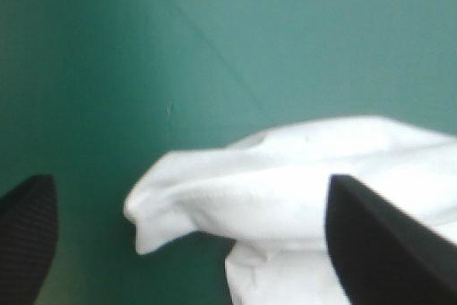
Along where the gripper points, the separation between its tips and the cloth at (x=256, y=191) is 0.08 m.
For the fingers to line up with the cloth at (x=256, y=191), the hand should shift 0.03 m right.
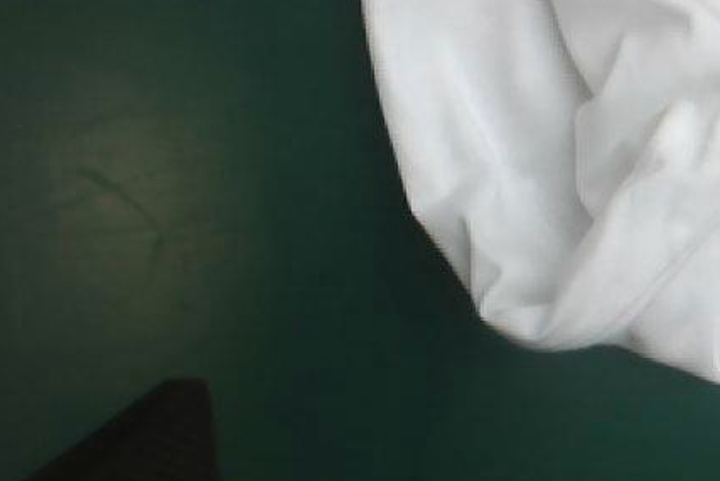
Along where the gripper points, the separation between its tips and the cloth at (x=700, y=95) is 0.10 m.
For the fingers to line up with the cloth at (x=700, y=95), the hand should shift 0.06 m right.
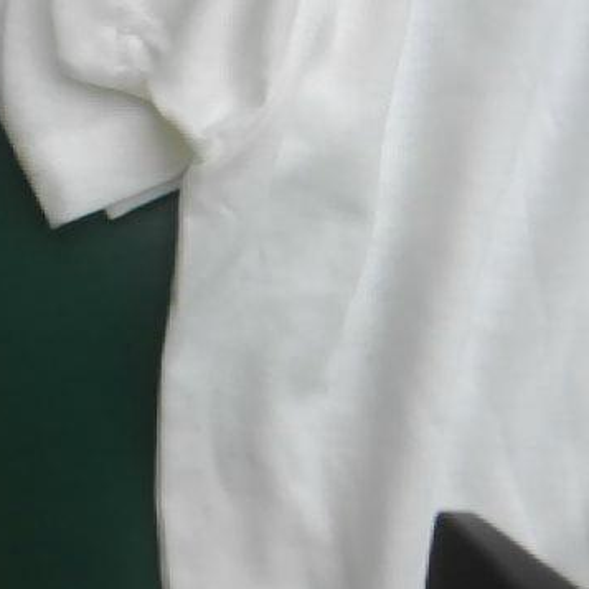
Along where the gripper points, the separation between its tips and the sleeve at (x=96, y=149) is 0.12 m.
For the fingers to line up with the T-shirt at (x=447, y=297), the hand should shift 0.07 m right.
